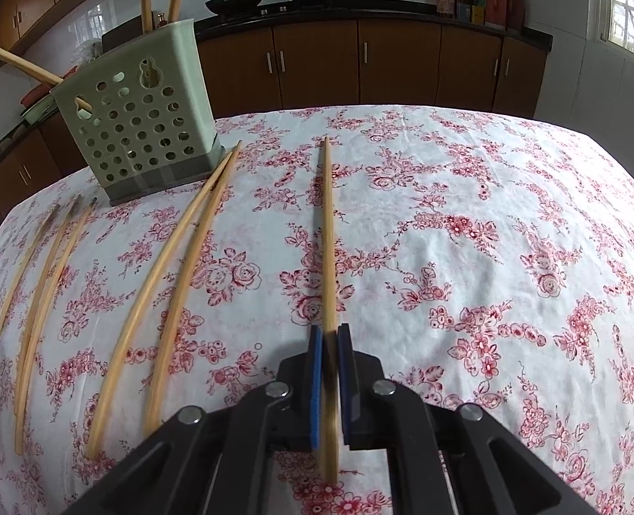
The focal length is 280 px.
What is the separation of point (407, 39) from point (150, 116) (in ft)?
4.36

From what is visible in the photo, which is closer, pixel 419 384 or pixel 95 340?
pixel 419 384

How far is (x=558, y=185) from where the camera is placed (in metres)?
0.20

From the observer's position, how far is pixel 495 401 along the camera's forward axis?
0.10 metres

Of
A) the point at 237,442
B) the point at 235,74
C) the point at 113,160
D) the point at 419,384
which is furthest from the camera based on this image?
the point at 235,74

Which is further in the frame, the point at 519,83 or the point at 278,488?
the point at 519,83

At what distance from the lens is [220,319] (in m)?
0.14

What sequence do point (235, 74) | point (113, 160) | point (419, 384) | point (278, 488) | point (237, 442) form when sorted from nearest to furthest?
point (237, 442)
point (278, 488)
point (419, 384)
point (113, 160)
point (235, 74)

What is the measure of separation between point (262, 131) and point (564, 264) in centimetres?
31.0

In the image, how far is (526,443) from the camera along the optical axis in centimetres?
8.0

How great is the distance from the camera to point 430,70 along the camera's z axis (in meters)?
1.10

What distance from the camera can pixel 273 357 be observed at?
12.6 cm

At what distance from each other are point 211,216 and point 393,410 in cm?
17.5

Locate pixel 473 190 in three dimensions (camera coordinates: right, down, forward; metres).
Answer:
(0.124, -0.055, 0.197)

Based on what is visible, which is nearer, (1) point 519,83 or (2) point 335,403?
(2) point 335,403

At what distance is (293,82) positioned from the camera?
1140mm

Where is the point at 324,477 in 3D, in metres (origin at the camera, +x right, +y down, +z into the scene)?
(0.002, 0.088, 0.089)

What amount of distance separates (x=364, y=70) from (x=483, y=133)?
3.656 ft

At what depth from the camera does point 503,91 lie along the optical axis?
1.13 meters

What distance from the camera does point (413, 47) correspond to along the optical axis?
1.01 meters

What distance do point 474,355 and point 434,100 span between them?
151.5 cm

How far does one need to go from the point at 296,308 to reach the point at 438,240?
96 millimetres

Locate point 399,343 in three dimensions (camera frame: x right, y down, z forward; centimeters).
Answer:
(3.9, 4.0, 12.5)
